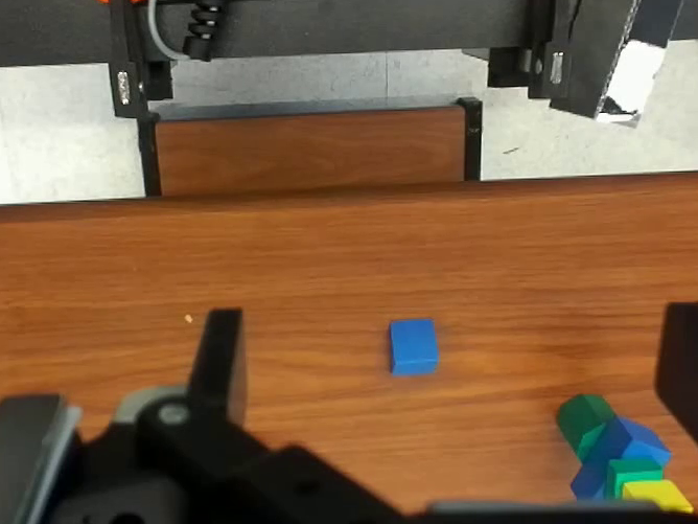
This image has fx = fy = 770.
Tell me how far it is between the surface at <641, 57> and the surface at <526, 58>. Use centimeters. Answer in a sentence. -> Measured point to point, the surface at <641, 57> and the surface at <526, 58> are 7 cm apart.
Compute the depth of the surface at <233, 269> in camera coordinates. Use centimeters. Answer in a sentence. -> The range from the camera to the surface at <233, 269> is 50 cm.
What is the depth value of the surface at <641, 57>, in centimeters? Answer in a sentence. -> The camera sees the surface at <641, 57> at a depth of 49 cm.
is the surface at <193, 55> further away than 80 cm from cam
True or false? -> false
